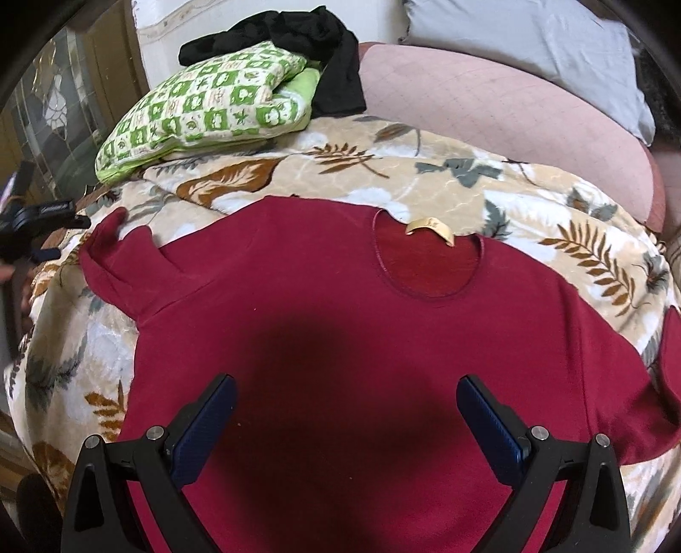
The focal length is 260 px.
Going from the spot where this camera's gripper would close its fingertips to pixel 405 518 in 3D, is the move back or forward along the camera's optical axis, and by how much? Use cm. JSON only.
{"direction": "back", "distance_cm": 2.7}

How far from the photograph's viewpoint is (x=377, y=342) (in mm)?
161

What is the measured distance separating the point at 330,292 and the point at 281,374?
6.6 cm

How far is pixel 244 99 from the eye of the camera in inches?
10.93

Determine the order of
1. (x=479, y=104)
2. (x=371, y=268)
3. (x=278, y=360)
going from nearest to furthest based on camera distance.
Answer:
(x=278, y=360) → (x=371, y=268) → (x=479, y=104)

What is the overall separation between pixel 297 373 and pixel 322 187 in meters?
0.23

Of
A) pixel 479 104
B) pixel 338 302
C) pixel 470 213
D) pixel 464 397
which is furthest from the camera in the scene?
pixel 479 104

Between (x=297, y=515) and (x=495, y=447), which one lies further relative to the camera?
(x=297, y=515)

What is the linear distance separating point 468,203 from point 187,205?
351 mm

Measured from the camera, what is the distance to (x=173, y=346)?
0.16 metres

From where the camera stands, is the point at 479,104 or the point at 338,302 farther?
the point at 479,104

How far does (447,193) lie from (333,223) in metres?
0.14

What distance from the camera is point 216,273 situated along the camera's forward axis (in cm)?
19.8

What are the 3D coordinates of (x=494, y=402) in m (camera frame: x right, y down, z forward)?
(0.058, 0.038, 0.083)

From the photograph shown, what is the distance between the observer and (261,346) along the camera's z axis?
16.3cm

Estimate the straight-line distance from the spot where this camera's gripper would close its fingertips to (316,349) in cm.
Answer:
3.8

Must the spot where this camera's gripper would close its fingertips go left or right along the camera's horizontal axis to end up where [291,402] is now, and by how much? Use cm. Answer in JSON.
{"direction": "left", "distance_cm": 3.1}

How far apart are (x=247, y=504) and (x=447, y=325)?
0.17m

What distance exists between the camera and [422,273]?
7.90 inches

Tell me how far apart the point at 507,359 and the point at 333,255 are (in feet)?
0.50

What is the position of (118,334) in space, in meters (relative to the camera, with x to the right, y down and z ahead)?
(-0.207, 0.030, 0.176)

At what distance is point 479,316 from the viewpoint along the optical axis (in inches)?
6.66

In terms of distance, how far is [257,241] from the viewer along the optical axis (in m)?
0.22

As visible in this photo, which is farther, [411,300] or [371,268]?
[371,268]

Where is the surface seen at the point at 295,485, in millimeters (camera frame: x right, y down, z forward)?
(-26, 99, 116)

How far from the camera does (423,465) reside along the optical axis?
0.393ft

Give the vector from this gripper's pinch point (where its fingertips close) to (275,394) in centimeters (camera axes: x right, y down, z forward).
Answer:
(-4.1, 1.9, 1.7)
